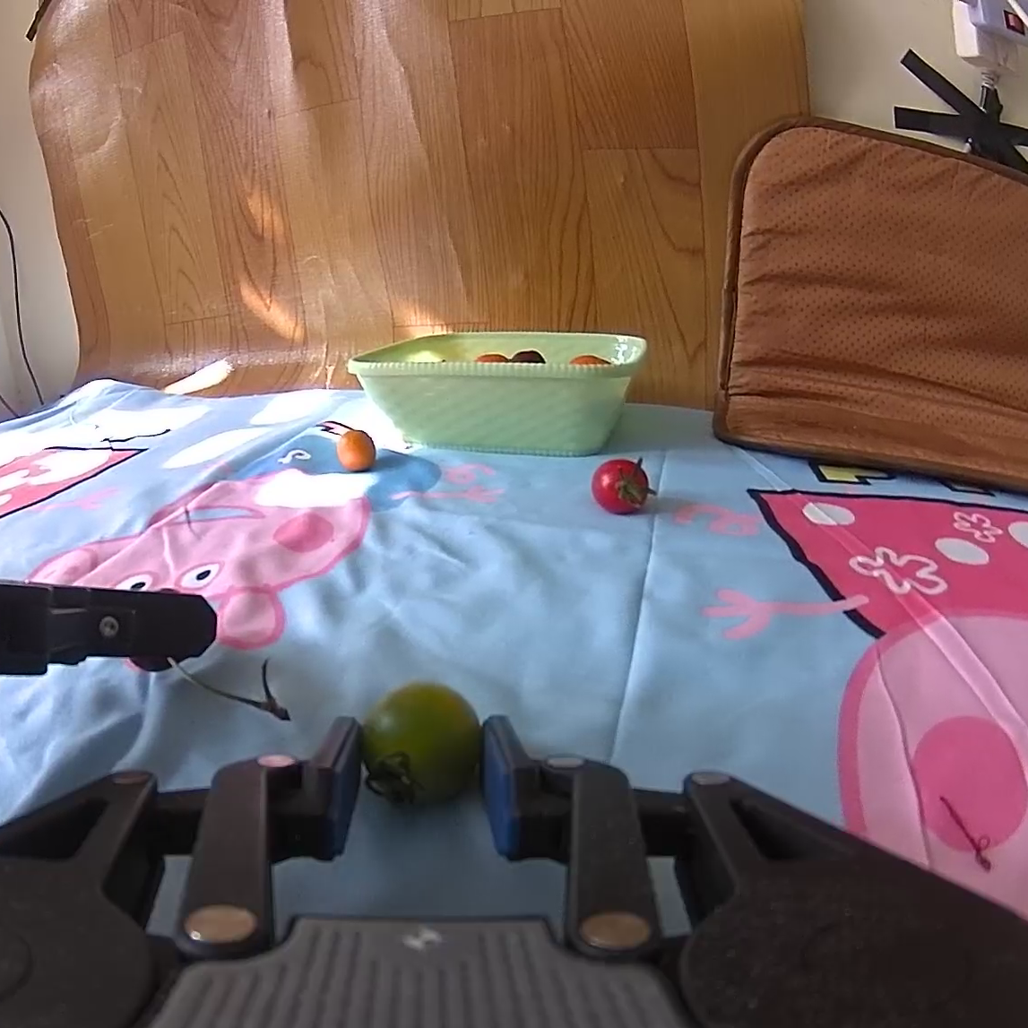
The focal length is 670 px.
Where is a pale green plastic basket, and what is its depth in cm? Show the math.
Pixel: (430, 386)
Edges: (368, 394), (625, 394)
Span in the image = 625 - 368 = 257 px
Physical span ≈ 14.8 cm
Distance from the camera = focal length * physical span / span in the image = 670 * 14.8 / 257 = 38.6 cm
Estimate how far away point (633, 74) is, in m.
0.363
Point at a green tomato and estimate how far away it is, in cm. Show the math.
Pixel: (420, 734)
Edges: (422, 682), (422, 802)
Span in the image = 802 - 682 = 120 px
Physical span ≈ 2.6 cm
Distance from the camera = focal length * physical span / span in the image = 670 * 2.6 / 120 = 14.5 cm
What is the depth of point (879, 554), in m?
0.232
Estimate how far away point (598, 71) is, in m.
0.371
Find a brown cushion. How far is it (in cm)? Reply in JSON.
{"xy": [928, 309], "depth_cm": 36.2}
